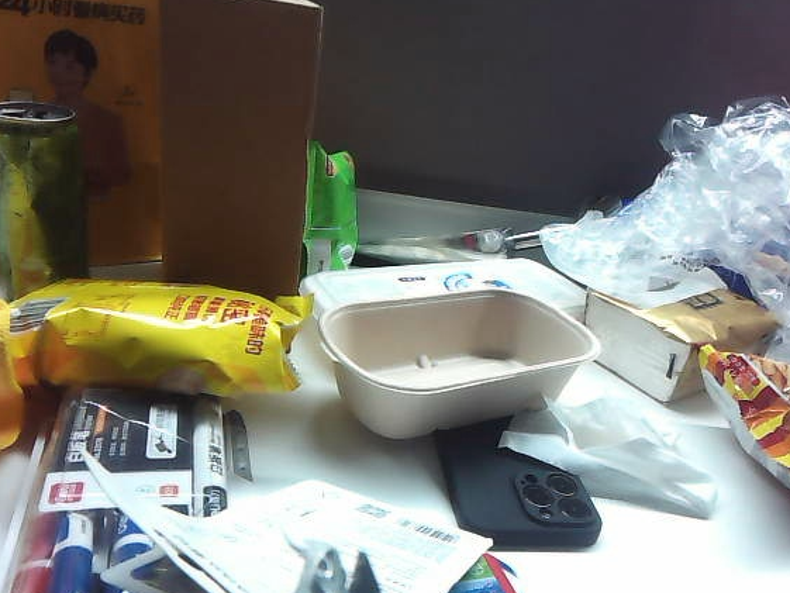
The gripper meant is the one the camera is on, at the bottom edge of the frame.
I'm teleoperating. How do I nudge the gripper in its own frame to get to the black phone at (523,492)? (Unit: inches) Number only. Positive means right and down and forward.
2.9, 7.0, 8.0

